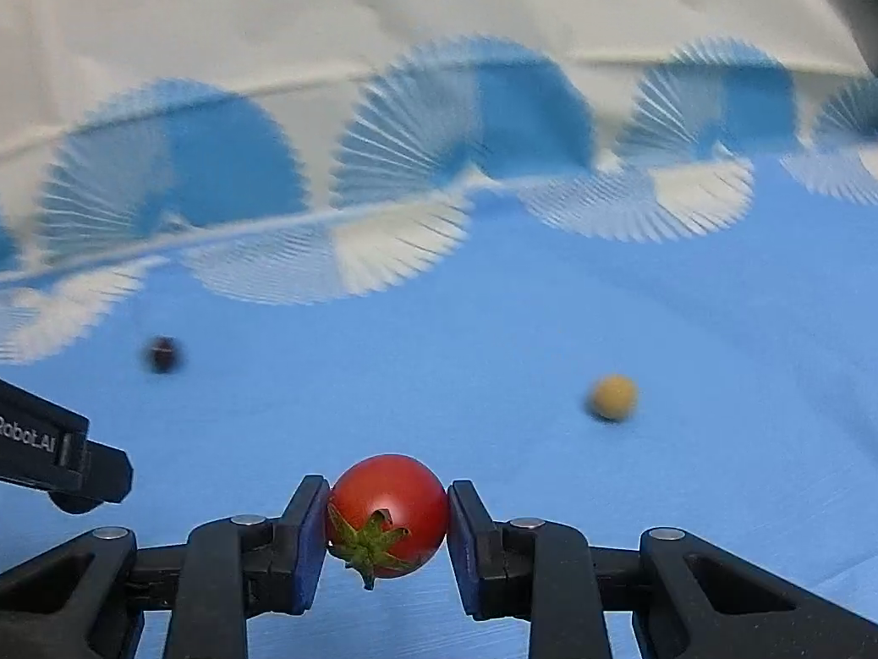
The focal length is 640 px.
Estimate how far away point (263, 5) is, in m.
0.514
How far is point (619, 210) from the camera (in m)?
0.541
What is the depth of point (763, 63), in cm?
57.6
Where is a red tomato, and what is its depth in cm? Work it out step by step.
Location: (387, 509)
Edges: (343, 474), (428, 559)
Span in pixels = sqrt((428 - 343)^2 + (559 - 474)^2) = 120 px
Real span ≈ 2.6 cm
Depth = focal length * real span / span in pixels = 640 * 2.6 / 120 = 13.9 cm
